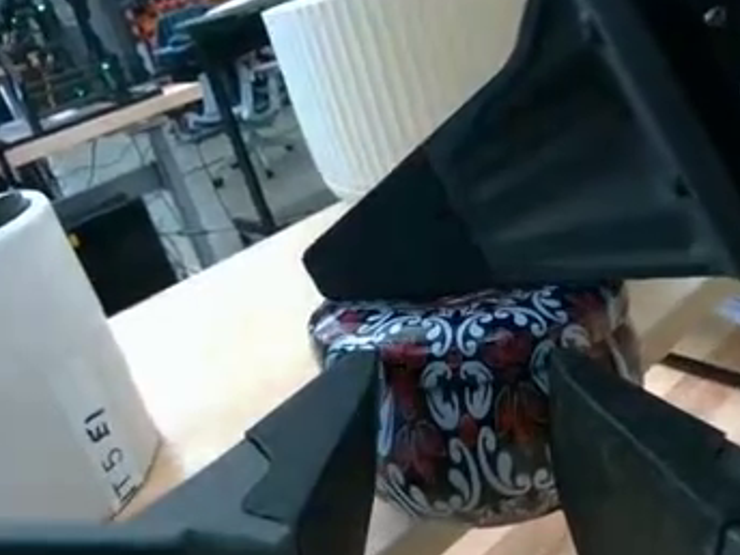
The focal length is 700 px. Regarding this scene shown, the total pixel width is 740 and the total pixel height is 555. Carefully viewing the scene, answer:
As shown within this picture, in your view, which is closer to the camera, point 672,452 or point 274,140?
point 672,452

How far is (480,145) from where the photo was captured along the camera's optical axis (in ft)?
0.38

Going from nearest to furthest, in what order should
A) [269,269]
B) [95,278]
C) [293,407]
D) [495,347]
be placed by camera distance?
[293,407], [495,347], [269,269], [95,278]

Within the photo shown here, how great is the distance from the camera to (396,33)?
221 mm

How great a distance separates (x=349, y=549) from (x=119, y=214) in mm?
2370

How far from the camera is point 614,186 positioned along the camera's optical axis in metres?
0.11

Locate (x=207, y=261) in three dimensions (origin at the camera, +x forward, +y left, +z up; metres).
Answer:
(2.696, 0.617, 0.064)

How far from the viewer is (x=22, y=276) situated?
15.6 cm

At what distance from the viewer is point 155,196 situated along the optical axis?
265.3cm

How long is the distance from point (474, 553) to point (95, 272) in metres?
2.18

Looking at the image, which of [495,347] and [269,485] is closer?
[269,485]

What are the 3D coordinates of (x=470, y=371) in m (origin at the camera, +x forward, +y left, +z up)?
(0.111, -0.016, -0.015)

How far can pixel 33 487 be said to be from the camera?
0.16m

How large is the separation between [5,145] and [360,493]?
2228 mm

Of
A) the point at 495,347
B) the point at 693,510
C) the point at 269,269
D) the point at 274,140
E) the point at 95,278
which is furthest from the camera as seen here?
the point at 274,140

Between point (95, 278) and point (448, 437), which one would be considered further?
point (95, 278)

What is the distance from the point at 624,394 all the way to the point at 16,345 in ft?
0.42

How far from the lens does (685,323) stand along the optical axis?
18.8 centimetres

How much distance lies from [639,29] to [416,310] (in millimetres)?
59

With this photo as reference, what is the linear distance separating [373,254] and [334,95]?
13.0 centimetres

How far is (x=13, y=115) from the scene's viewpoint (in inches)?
86.61

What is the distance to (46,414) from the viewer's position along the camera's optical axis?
0.16 m

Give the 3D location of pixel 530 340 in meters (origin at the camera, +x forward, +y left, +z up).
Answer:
(0.110, -0.026, -0.010)
